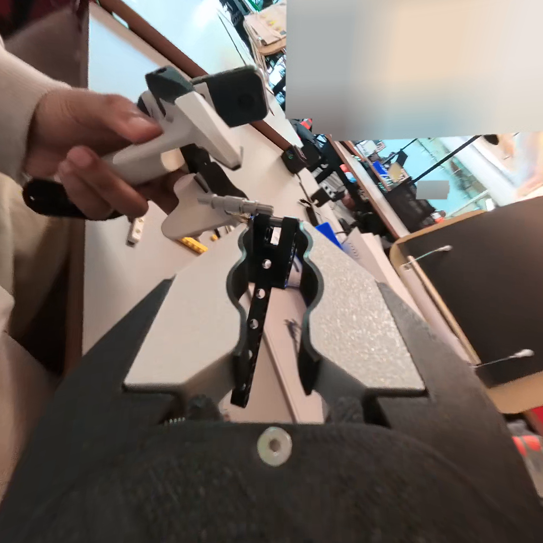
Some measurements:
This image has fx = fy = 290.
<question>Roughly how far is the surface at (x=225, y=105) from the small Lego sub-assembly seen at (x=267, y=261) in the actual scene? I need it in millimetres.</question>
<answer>177</answer>
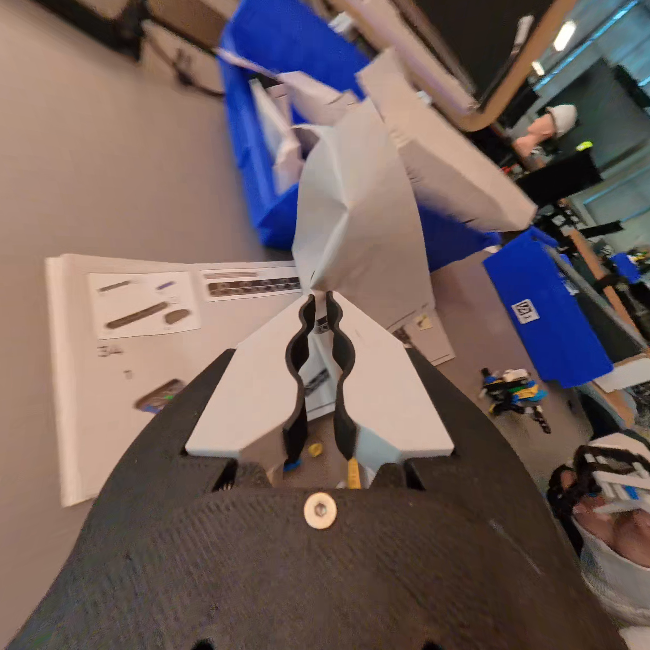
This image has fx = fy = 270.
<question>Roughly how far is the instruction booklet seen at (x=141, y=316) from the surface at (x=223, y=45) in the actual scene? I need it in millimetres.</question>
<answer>268</answer>
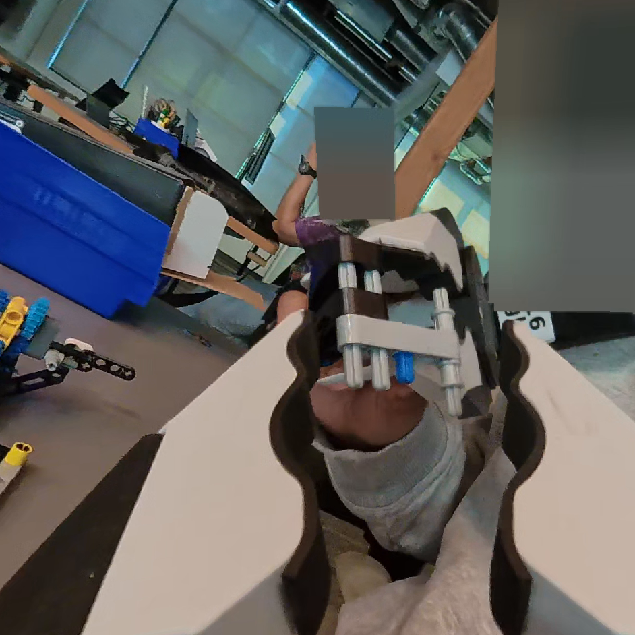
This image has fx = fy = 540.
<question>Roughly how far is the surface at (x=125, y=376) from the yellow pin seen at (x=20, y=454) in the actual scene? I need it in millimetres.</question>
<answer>96</answer>
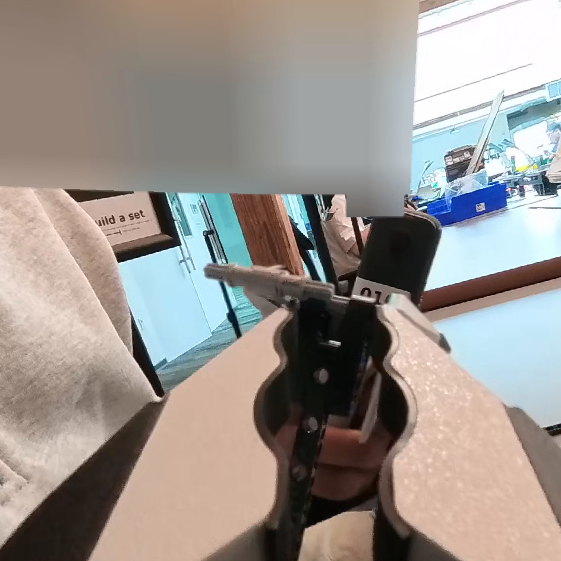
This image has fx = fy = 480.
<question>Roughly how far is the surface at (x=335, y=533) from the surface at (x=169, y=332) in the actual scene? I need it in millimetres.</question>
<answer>4553</answer>
